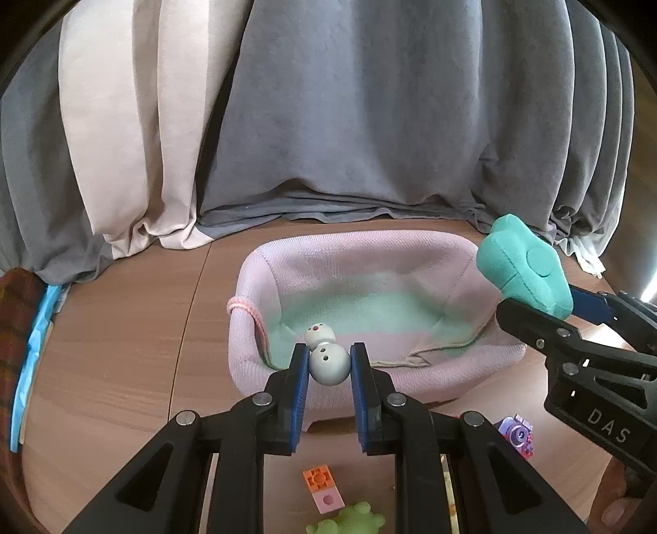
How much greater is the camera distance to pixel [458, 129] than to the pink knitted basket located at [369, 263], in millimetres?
about 62 mm
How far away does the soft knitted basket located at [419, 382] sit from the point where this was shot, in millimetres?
about 140 mm
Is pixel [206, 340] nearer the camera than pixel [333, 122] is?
yep
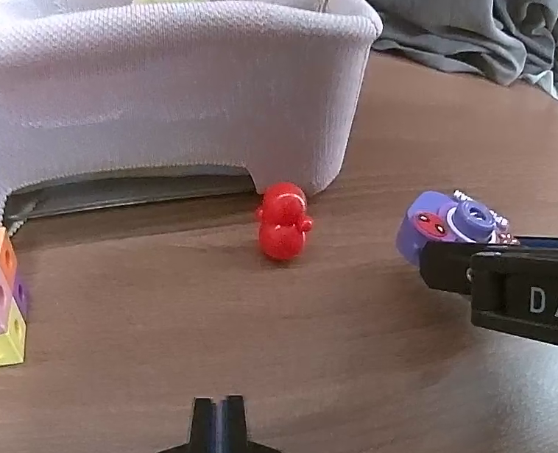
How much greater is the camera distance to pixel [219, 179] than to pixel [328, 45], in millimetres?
about 51 mm
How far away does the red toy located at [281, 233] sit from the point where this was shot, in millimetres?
about 203 mm
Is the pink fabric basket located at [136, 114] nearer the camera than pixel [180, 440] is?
nope
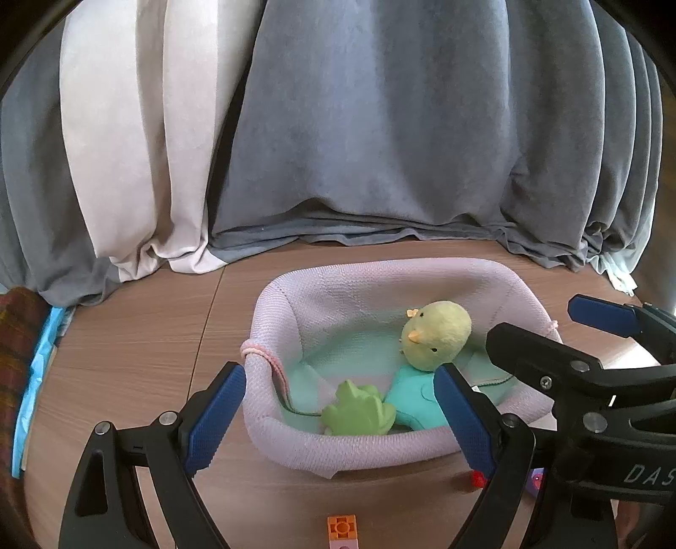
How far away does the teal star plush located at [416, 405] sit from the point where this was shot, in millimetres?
about 188 mm
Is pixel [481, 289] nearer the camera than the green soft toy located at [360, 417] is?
nope
